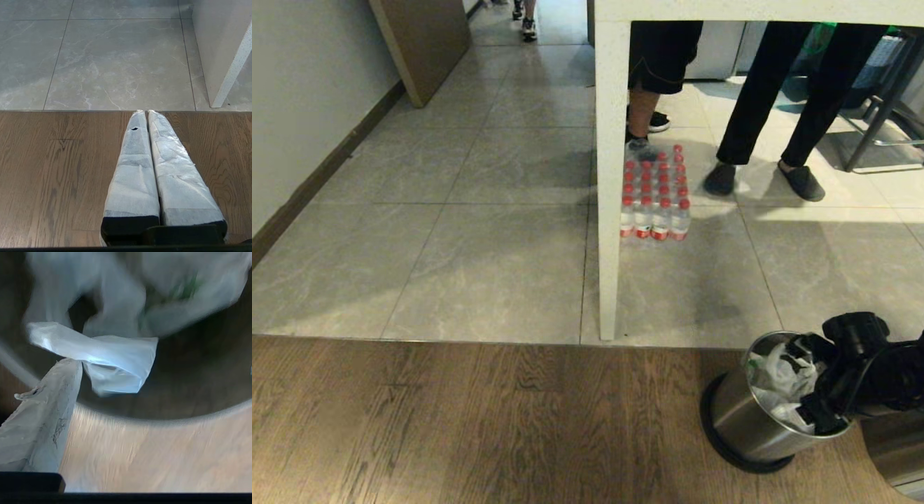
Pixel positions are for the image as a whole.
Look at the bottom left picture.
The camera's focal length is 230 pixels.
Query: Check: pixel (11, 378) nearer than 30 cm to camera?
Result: nope
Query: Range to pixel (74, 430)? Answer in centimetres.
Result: 64.4 cm or so.
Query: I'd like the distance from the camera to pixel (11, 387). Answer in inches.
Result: 19.2 in or so.
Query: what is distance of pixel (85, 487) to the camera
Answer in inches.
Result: Somewhere near 31.6 in.
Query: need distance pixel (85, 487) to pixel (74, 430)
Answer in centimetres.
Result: Just about 28.6 cm.
